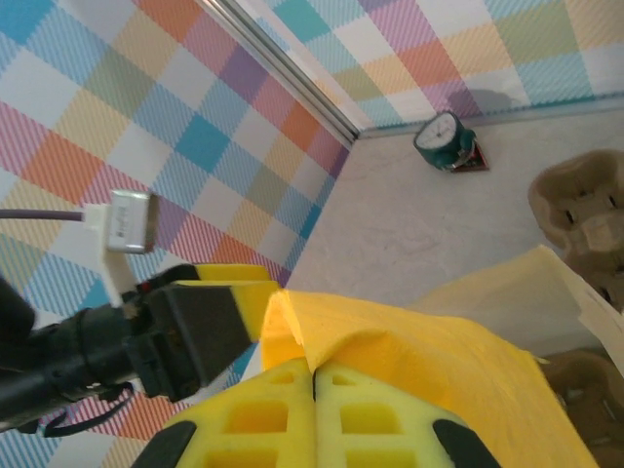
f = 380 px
For the point at (274,79) versus the point at (100,220), closer to the camera is the point at (100,220).
Measured in 3D, the distance from the point at (220,37) to the point at (274,79) is 14.0 cm.
Measured point to point, the point at (421,283) and the point at (100,220) are 49.2 cm apart.
